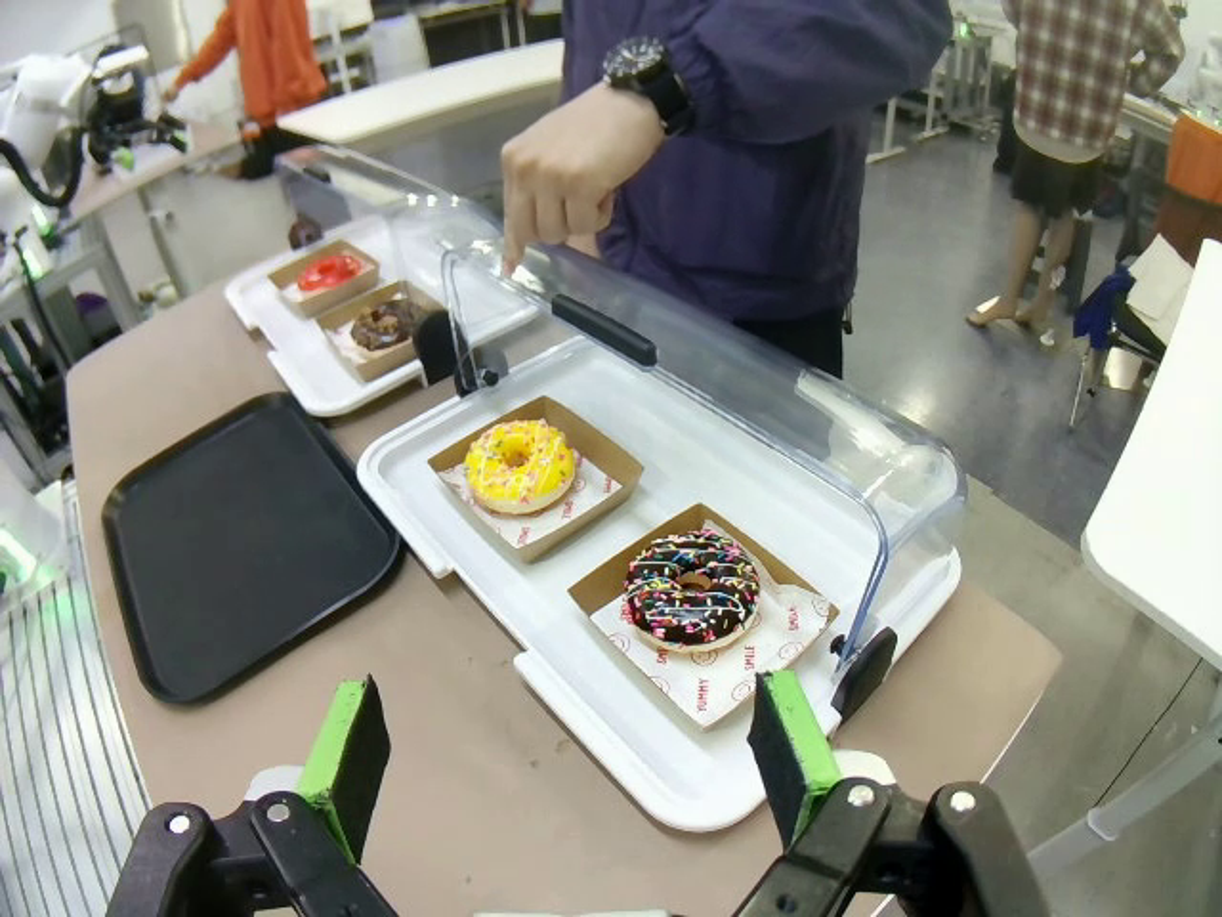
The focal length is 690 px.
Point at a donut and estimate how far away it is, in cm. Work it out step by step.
Pixel: (694, 583)
Endpoints: (625, 590), (758, 590)
Size in pixels = 758 - 625 = 133 px
True size ≈ 9.1 cm
Distance = focal length * true size / size in pixels = 690 * 9.1 / 133 = 47.2 cm
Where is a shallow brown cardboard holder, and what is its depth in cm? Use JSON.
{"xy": [579, 430], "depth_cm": 60.6}
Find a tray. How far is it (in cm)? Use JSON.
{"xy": [243, 535], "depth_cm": 57.6}
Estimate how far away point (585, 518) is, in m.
0.54
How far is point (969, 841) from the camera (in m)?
0.07
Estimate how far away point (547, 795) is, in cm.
40.0
